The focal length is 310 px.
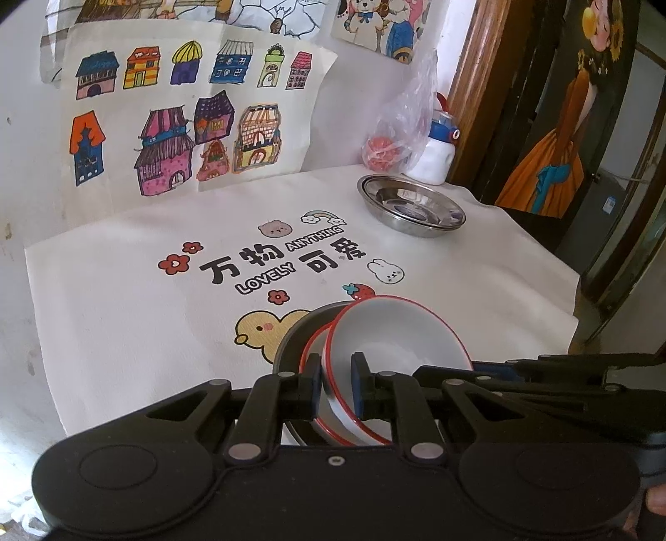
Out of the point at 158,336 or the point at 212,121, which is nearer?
the point at 158,336

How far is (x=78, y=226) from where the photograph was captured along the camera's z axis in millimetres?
265

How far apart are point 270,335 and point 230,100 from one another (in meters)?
0.306

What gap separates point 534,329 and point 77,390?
450mm

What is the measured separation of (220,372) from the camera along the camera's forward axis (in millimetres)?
201

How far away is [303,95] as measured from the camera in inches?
16.19

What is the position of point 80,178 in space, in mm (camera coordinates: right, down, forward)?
(-280, -119, 242)

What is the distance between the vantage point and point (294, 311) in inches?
10.32

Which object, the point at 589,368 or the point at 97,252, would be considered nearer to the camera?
the point at 589,368

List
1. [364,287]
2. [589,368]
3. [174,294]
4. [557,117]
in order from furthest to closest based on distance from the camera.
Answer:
[557,117]
[364,287]
[174,294]
[589,368]

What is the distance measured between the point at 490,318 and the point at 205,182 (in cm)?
39.7

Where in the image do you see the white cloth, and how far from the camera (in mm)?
[125,333], 199 mm

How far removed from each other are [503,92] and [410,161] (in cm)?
38.8

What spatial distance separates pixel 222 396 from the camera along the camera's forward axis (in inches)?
3.37

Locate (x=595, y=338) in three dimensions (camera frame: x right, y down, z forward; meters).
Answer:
(1.479, 0.290, 1.285)

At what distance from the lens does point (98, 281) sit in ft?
0.739

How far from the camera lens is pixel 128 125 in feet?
0.827

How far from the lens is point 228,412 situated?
8.5cm
